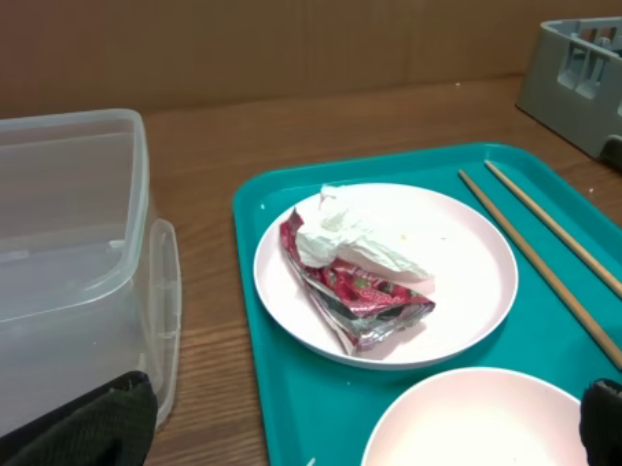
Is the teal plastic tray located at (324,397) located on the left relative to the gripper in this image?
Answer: Yes
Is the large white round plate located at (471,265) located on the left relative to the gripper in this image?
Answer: No
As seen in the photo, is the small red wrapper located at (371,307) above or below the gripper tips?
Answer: Above
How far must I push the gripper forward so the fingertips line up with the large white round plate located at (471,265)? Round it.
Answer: 22 centimeters
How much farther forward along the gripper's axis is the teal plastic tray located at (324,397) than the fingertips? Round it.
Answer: 12 centimeters
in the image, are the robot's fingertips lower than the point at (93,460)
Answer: No
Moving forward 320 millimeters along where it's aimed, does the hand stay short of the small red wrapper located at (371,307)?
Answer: No
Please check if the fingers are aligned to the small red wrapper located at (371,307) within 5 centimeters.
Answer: No
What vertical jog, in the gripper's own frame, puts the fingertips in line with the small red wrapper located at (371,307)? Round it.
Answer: 8 centimeters down
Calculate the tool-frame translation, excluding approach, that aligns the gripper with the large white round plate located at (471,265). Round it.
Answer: 8 centimeters to the right, 9 centimeters down
